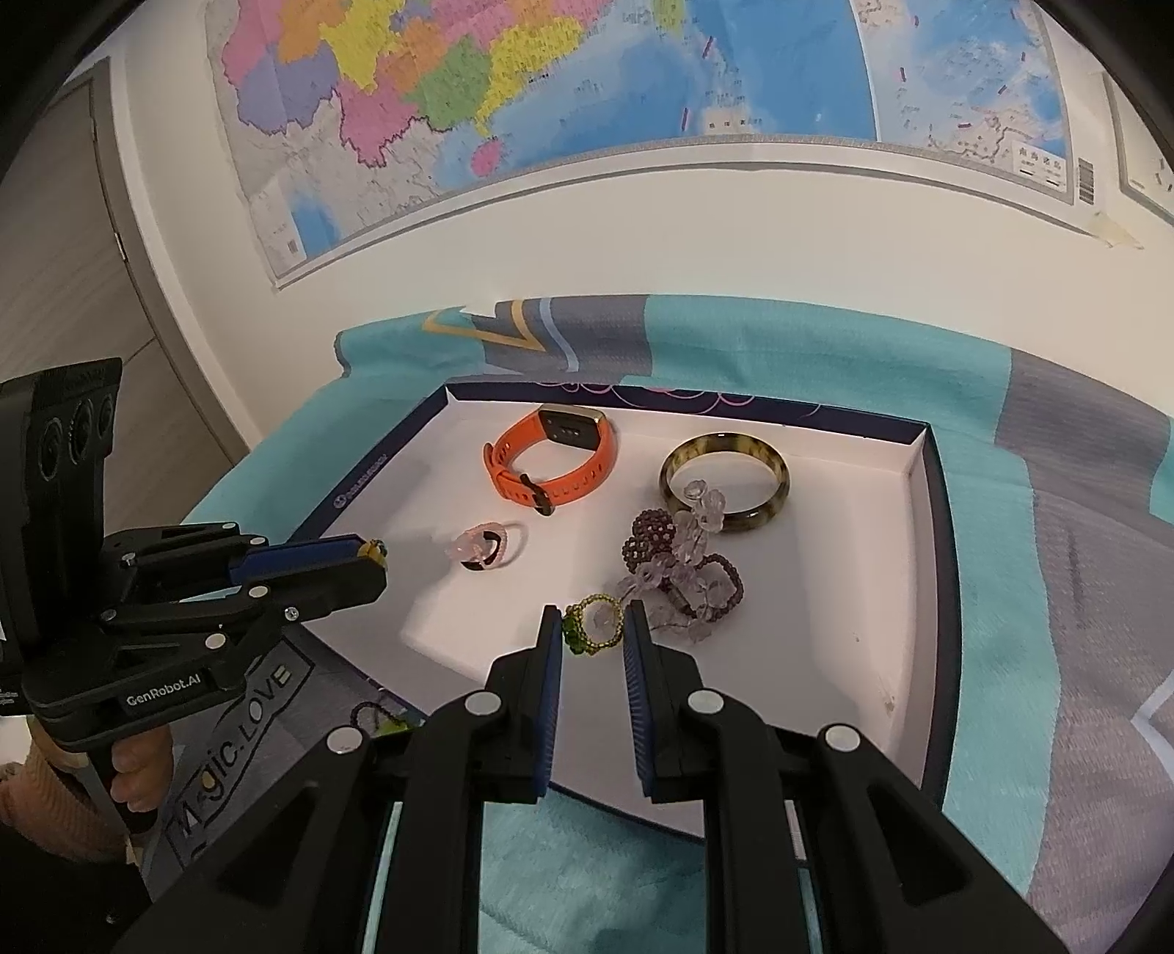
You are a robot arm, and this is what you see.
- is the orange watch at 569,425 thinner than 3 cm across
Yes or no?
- No
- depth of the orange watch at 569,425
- Roughly 24.6 cm from the viewpoint.
